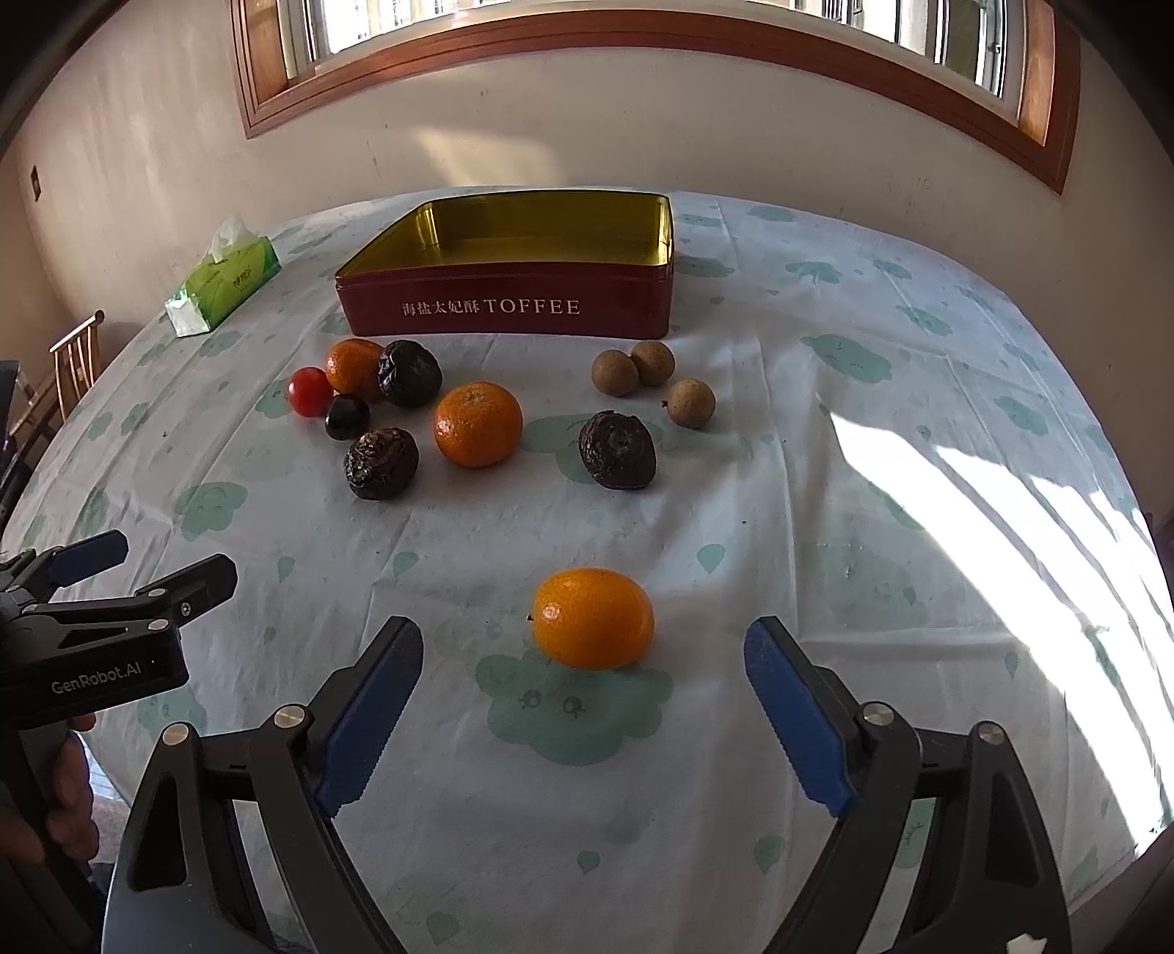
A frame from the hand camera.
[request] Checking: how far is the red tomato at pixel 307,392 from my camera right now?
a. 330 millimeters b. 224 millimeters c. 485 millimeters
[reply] b. 224 millimeters
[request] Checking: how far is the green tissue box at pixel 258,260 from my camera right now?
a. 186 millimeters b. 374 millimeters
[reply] b. 374 millimeters
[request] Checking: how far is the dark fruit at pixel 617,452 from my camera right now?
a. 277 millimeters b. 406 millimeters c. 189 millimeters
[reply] c. 189 millimeters
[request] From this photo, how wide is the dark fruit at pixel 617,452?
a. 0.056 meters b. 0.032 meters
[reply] b. 0.032 meters
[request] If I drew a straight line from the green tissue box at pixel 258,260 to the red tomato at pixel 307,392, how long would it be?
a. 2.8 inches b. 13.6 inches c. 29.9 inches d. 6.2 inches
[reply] b. 13.6 inches
